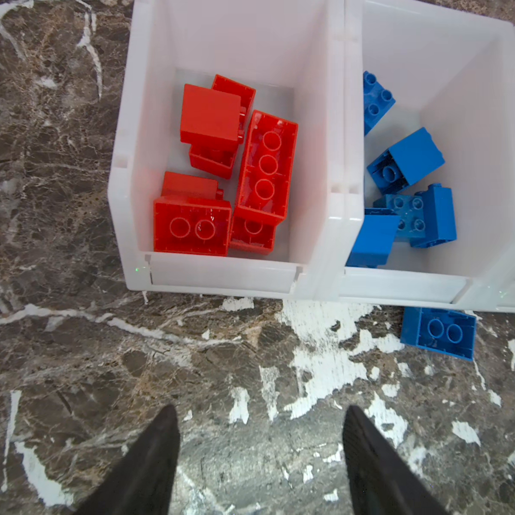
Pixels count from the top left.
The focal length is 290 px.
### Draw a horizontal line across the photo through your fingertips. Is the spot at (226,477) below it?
Yes.

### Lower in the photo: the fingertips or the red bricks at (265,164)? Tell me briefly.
In the photo, the fingertips appear lower than the red bricks at (265,164).

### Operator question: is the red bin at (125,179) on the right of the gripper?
No.

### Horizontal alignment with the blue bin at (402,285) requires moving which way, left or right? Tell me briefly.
Right, I think.

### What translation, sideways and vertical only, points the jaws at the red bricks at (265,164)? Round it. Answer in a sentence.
You'd go 1 cm right and 5 cm up.

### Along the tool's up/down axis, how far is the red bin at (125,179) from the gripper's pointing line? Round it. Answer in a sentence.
Offset is 6 cm up.

